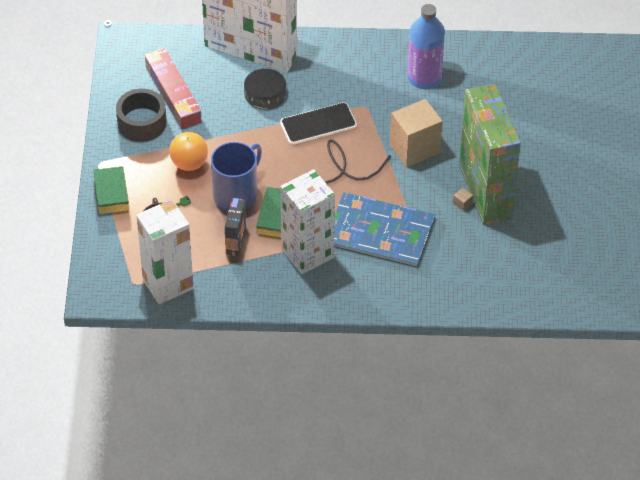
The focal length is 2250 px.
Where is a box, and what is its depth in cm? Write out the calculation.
Pixel: (489, 153)
Edge pixels: (484, 224), (495, 84)
Span in pixels = sqrt((495 - 484)^2 + (224 - 84)^2) = 140 px
Physical span ≈ 27.5 cm
Distance = focal length * physical span / span in pixels = 2250 * 27.5 / 140 = 442.0 cm
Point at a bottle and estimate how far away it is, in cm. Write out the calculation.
Pixel: (426, 49)
Edge pixels: (409, 45), (443, 47)
Span in pixels = sqrt((443 - 409)^2 + (47 - 45)^2) = 34 px
Physical span ≈ 6.7 cm
Distance = focal length * physical span / span in pixels = 2250 * 6.7 / 34 = 443.4 cm
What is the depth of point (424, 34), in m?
4.41
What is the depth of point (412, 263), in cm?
424.6
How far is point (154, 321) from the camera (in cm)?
417.6
